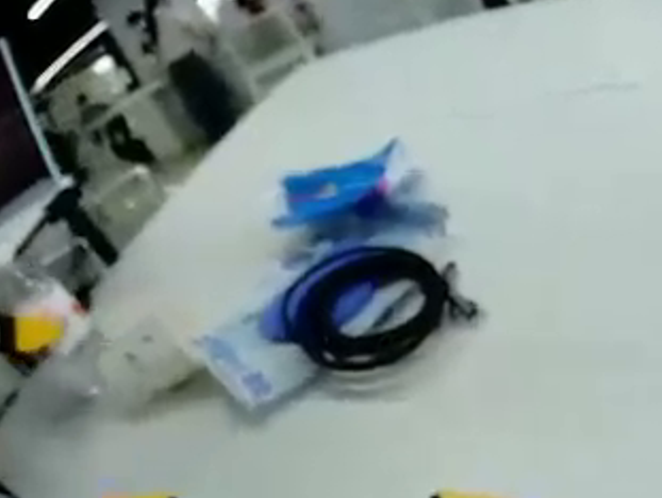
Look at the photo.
What distance separates the spot at pixel 577,239 from the camera in centimetres?
About 29.6 centimeters.
What distance separates the spot at pixel 307,471 from the camera in centimetres?
About 24.0 centimeters.
What distance separates the spot at pixel 154,84 from the camera in centimetres?
About 371.5 centimeters.
What distance separates the spot at pixel 107,96 from the camera in centimetres?
About 386.4 centimeters.
What distance separates the spot at pixel 239,416 from the camera in centimetres?
About 29.6 centimeters.
What distance separates the spot at pixel 273,103 from the camera in centimetres?
About 96.7 centimeters.
For the log: distance between the spot at pixel 239,416 and the spot at pixel 388,84 in centimetres?
Looks like 62.8 centimeters.
